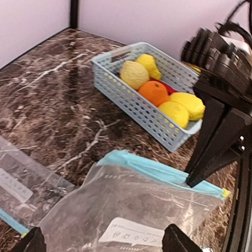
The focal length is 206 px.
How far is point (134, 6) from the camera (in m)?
0.669
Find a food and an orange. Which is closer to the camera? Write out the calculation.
Food: pixel (177, 109), depth ≈ 40.8 cm
Orange: pixel (154, 93), depth ≈ 45.0 cm
Compare the depths: 40.8 < 45.0
Answer: food
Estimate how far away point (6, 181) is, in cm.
35.2
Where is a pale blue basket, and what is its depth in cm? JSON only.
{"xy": [122, 94], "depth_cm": 45.8}
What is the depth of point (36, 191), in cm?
34.8
